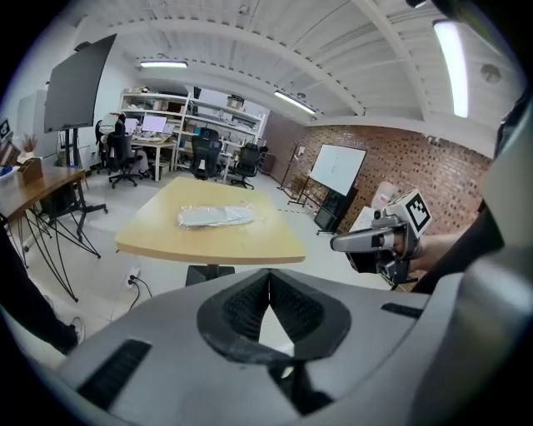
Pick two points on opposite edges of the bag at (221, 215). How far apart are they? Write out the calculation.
True size ≈ 28.6 cm
Endpoints: (177, 217), (255, 215)
Apparent size = √((255 - 177)² + (217 - 215)²) = 78 px
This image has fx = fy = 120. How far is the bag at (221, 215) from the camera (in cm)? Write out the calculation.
Depth = focal length · true size / apparent size = 120 · 28.6 / 78 = 44.0 cm
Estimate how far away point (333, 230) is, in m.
2.420
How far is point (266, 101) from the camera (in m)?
2.897
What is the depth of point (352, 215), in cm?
224.5
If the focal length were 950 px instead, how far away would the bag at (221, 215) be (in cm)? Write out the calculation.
Depth = focal length · true size / apparent size = 950 · 28.6 / 78 = 348.3 cm
